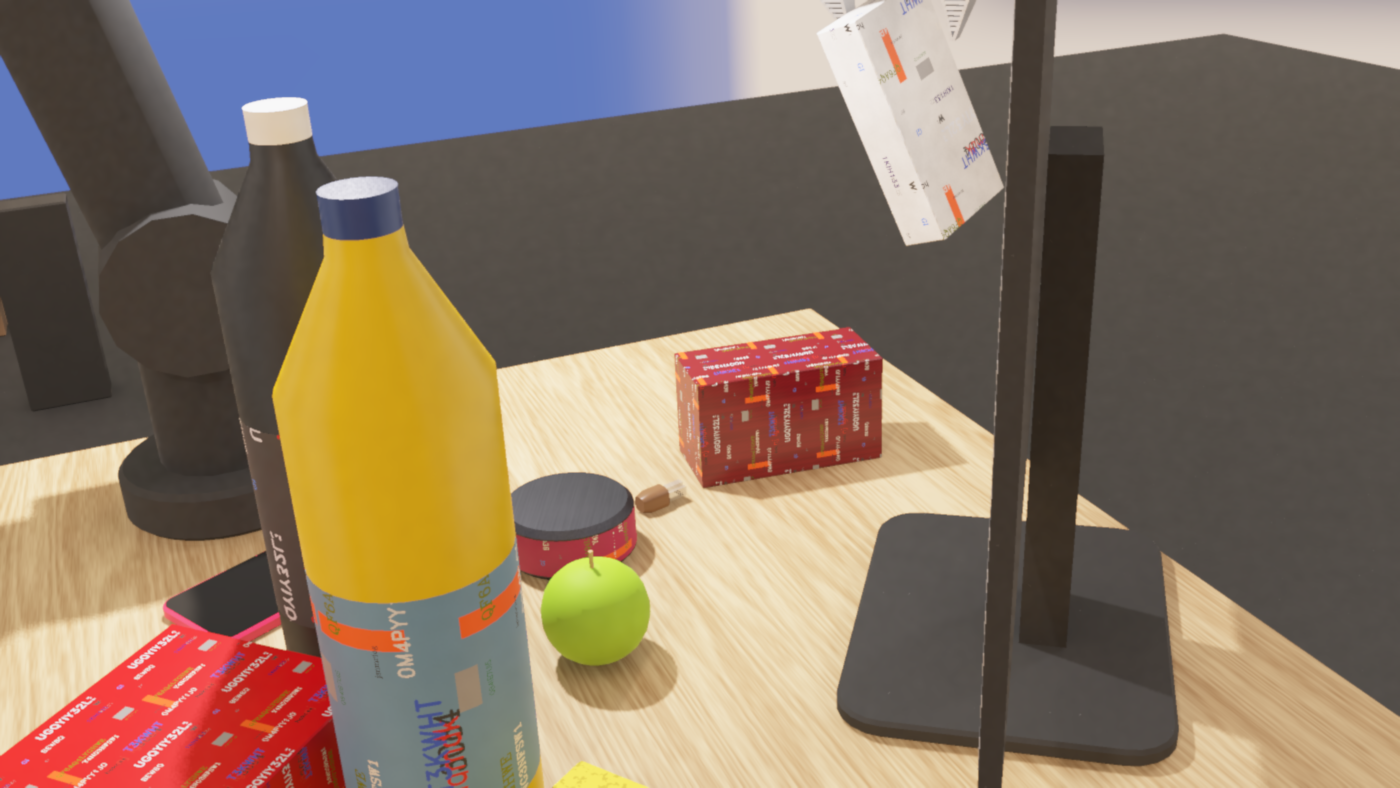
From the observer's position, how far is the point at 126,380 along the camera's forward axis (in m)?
3.177

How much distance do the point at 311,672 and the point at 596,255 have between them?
126.97 inches

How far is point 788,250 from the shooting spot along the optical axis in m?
3.818

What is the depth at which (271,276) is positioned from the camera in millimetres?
657

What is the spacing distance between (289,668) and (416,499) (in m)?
0.198

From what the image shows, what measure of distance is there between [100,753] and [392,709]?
0.158 m

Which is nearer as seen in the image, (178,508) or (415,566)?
(415,566)

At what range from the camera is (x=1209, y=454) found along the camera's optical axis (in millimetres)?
2608

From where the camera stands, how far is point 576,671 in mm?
760

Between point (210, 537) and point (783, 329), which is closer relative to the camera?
point (210, 537)

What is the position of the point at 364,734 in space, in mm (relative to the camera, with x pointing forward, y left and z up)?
(577, 140, -142)

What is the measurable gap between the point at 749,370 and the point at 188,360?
361 mm

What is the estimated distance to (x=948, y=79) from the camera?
1067 millimetres

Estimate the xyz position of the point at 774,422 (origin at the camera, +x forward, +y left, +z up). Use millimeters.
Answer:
(941, -51, -19)

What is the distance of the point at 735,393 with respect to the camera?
3.032 ft

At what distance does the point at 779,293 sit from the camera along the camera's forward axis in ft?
11.514

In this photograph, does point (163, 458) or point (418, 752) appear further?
point (163, 458)
